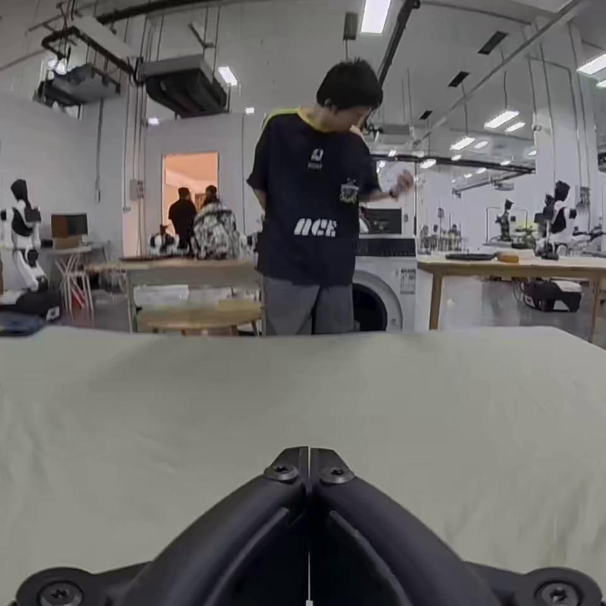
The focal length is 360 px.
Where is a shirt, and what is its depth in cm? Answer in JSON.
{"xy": [315, 177], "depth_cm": 128.3}
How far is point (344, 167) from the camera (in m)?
1.304
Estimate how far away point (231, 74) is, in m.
6.564
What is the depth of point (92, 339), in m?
0.935
